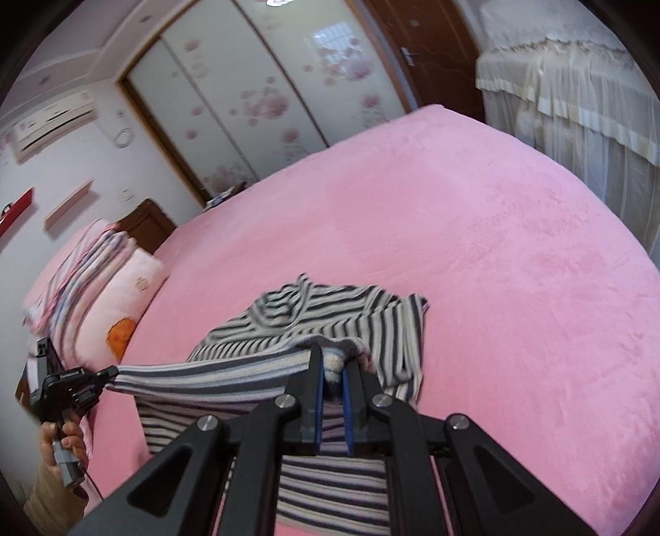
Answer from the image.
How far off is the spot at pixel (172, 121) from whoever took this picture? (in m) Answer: The depth of the spot at pixel (172, 121) is 1.66 m.
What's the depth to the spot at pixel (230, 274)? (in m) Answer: Along the camera's viewing axis, the spot at pixel (230, 274) is 0.68 m out.
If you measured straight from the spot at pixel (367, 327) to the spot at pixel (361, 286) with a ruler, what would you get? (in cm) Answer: The distance of the spot at pixel (367, 327) from the spot at pixel (361, 286) is about 8 cm.
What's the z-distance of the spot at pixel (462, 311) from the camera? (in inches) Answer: The distance between the lens and the spot at pixel (462, 311) is 11 in.
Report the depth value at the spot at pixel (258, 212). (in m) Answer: The spot at pixel (258, 212) appears at a camera distance of 0.98 m.
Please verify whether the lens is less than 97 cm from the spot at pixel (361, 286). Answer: Yes
